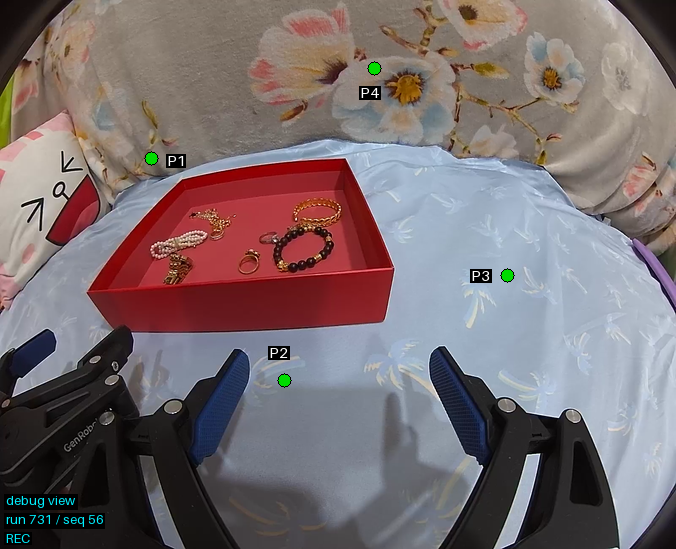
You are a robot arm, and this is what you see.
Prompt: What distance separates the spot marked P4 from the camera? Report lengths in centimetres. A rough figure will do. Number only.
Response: 32

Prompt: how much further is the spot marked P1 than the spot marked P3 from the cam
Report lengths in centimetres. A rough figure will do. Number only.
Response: 18

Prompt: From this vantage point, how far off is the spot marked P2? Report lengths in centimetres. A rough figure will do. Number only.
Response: 15

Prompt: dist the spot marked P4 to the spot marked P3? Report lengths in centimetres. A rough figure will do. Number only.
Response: 37

